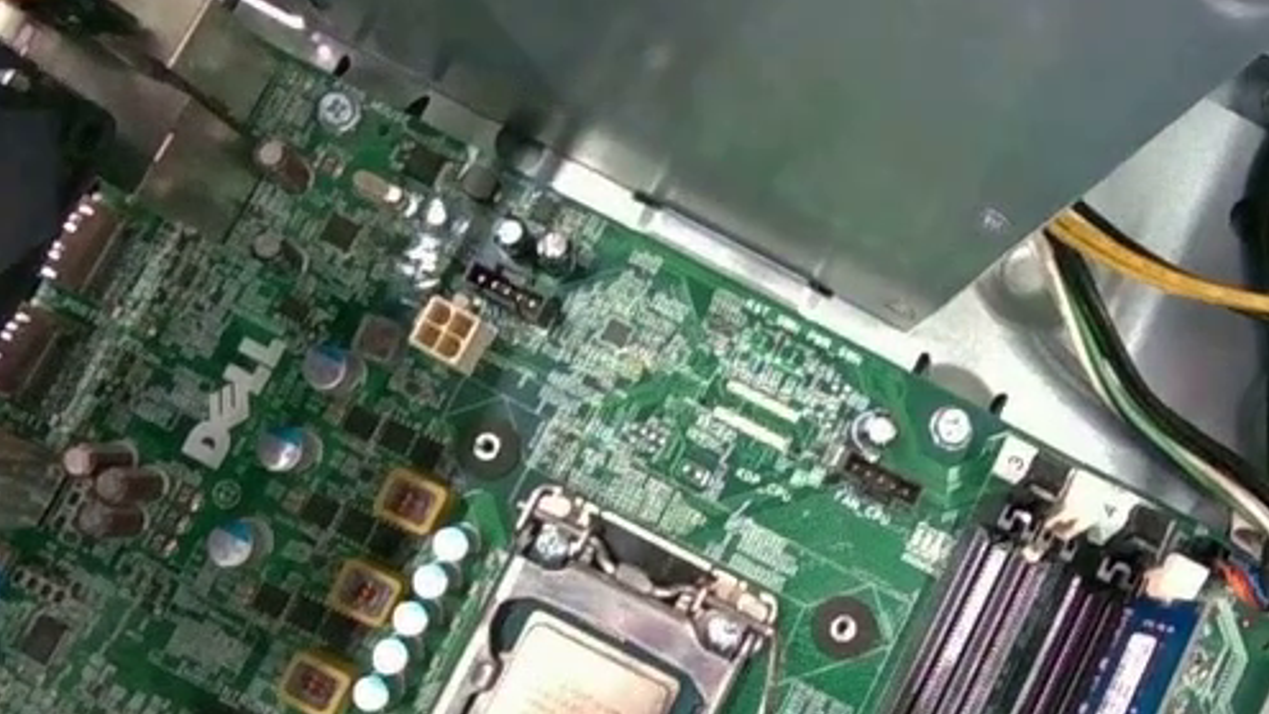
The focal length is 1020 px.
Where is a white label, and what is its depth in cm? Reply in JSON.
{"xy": [208, 444], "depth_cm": 18.8}
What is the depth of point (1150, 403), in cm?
19.3
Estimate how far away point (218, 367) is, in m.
0.190
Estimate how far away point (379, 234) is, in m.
0.193
